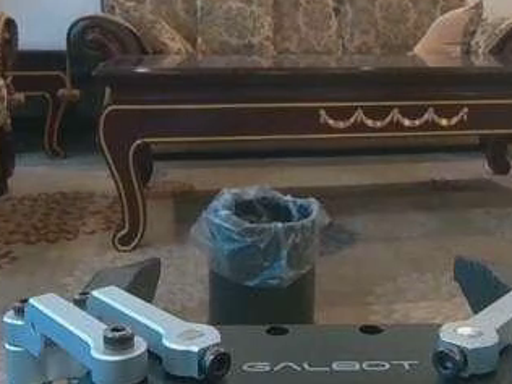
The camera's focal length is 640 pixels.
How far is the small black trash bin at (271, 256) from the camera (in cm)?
125.0
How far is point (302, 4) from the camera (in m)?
3.602
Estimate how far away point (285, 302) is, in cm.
125.3
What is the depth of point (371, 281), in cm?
161.0
